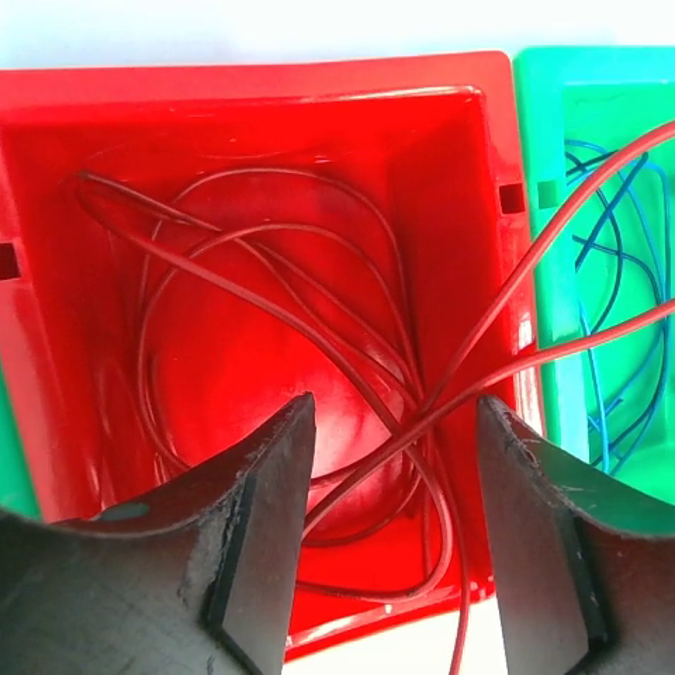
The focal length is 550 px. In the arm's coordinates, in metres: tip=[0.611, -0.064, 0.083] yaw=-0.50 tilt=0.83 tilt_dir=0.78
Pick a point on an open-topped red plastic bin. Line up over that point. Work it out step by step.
Open-topped red plastic bin: at (30, 281)
Where the gripper would land: (354, 378)
Gap right in the picture ≈ -0.079 m
Gap up in the picture ≈ 0.034 m
Picture right, in the arm's axes = (cos(yaw), sin(yaw)) = (cos(-0.50), sin(-0.50)) = (0.878, -0.479)
Picture up, in the arm's axes = (-sin(yaw), cos(yaw)) = (0.479, 0.878)
Move = gap right × picture right + gap up × picture up = -0.079 × (0.878, -0.479) + 0.034 × (0.479, 0.878) = (-0.053, 0.068) m
Target = tip + move = (0.611, -0.064) + (-0.053, 0.068) = (0.558, 0.004) m
Distance to move = √((-0.053)² + 0.068²) = 0.086 m
Already lined up (within 0.02 m)? 0.086 ≥ 0.02, so no
